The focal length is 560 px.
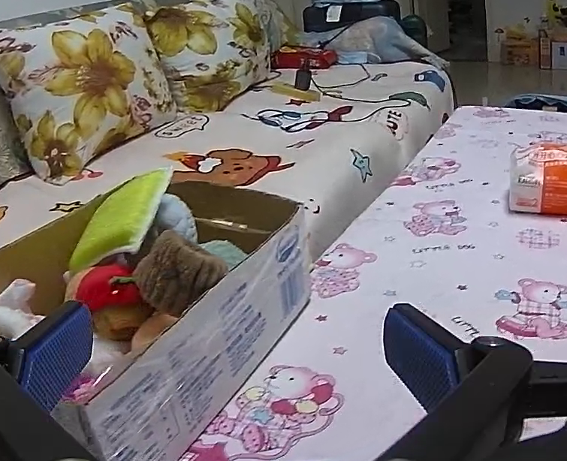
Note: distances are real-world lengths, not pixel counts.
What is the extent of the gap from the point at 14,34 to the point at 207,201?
80.6 cm

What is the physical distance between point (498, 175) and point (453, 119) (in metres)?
0.310

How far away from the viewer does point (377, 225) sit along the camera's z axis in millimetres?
621

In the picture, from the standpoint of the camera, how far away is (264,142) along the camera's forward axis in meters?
1.227

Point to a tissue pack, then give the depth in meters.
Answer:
[559, 190], 0.559 meters

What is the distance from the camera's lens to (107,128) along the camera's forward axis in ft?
3.669

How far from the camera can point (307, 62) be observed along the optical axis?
1856mm

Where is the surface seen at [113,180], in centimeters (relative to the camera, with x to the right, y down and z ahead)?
(-32.7, -9.4, 103.7)

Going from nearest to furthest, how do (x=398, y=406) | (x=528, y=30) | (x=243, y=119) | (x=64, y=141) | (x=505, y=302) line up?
1. (x=398, y=406)
2. (x=505, y=302)
3. (x=64, y=141)
4. (x=243, y=119)
5. (x=528, y=30)

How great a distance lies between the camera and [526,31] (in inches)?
138.46

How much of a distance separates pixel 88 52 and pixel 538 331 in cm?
102.5

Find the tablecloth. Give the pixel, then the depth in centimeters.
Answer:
(533, 302), 44.9 centimeters

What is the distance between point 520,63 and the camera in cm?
362.7

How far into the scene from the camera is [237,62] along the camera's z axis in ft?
5.000

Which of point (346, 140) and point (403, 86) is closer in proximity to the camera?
point (346, 140)

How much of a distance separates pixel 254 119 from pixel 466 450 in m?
1.369

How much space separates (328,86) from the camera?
5.411 ft

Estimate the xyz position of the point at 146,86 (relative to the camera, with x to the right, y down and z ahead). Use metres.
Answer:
(-0.320, -0.334, 1.242)

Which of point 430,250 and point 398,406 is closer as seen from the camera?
point 398,406
